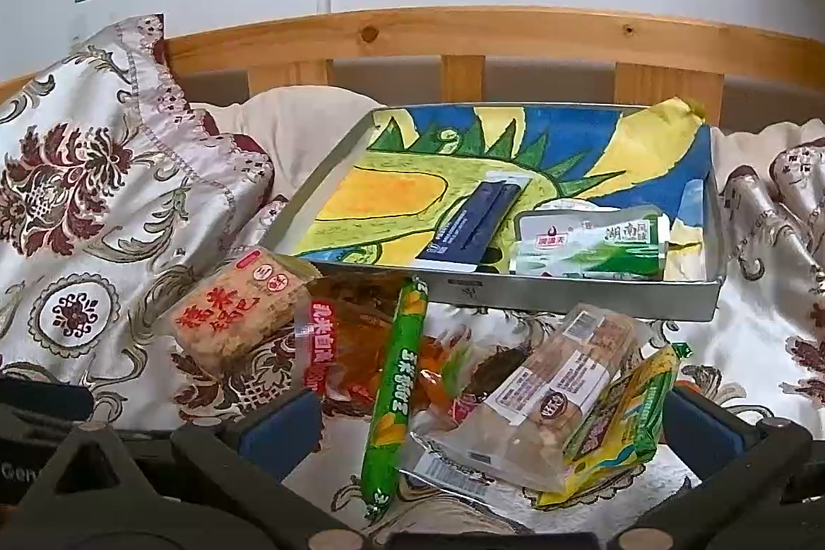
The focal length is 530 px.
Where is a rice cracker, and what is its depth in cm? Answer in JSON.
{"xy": [239, 321], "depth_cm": 31.4}
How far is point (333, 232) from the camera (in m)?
0.45
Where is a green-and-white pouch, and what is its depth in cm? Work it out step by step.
Location: (589, 247)
Opposite edges: (519, 239), (666, 245)
Span in pixels = √((666 - 519)² + (245 - 239)²) = 147 px
Actual span ≈ 9.6 cm
Distance from the camera = focal length · actual span / span in pixels = 530 · 9.6 / 147 = 34.6 cm
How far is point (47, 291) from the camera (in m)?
0.29
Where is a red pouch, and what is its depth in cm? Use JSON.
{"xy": [338, 342], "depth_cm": 27.2}
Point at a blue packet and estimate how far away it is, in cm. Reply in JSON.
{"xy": [476, 229], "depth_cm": 38.3}
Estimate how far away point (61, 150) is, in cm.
40.1
